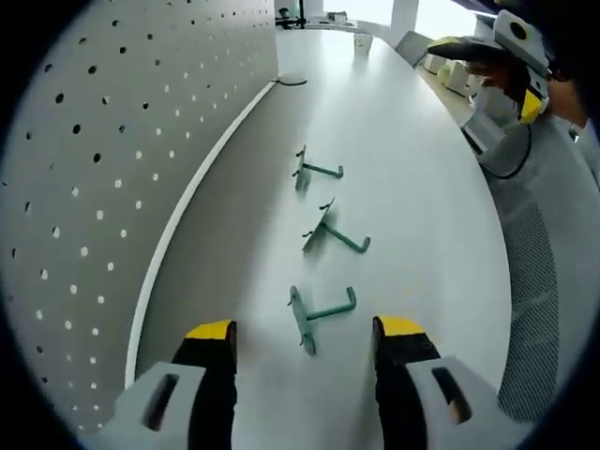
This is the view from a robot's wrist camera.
Question: What's the z-distance of point (232, 332) from the camera?
Answer: 9.5 cm.

Question: What's the z-distance of point (220, 213) from the camera?
Answer: 16.1 cm.

Question: What's the z-distance of point (457, 201) from the camera?
Answer: 16.7 cm.

